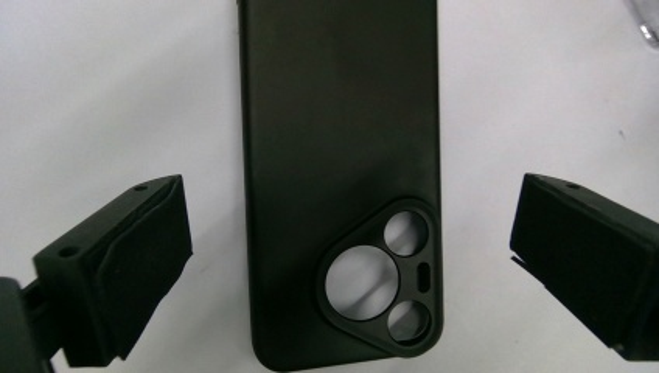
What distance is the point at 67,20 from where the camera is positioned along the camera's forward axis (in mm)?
118

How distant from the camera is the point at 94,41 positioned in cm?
11.9

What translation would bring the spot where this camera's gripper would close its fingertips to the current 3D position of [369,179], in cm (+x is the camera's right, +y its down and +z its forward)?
(0.5, -0.9, 1.8)

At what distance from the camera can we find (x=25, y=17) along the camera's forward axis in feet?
0.378

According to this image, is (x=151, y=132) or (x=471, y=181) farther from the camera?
(x=471, y=181)

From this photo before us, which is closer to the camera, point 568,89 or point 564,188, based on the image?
point 564,188

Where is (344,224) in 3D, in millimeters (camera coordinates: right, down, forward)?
(6, 15, 130)

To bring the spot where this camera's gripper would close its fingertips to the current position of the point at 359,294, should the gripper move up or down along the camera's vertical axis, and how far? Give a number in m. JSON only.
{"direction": "down", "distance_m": 0.040}

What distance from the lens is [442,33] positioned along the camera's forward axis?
0.475 feet

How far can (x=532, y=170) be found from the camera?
0.157 meters

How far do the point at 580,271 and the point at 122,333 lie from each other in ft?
0.317

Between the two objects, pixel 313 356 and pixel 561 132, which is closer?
pixel 313 356

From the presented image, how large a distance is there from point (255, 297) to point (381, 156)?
0.072 metres

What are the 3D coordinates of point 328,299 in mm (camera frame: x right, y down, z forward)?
(0, 43, 129)

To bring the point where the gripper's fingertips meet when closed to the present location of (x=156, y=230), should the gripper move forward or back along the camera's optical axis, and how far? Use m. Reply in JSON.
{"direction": "back", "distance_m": 0.037}

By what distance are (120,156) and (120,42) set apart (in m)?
0.041

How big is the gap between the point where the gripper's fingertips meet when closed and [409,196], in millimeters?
31

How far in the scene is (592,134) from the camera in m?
0.162

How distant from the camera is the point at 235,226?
0.132m

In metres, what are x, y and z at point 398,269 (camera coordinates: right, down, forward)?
(0.028, 0.033, 0.134)

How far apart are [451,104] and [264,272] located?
10.5 cm

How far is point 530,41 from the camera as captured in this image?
0.153m

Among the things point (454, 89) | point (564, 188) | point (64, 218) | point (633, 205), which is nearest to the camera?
point (564, 188)

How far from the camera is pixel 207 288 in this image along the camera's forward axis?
131mm

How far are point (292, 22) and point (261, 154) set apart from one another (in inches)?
1.96

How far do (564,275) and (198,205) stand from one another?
0.118 metres

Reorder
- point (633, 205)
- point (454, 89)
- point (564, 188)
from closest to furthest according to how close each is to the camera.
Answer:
point (564, 188), point (454, 89), point (633, 205)
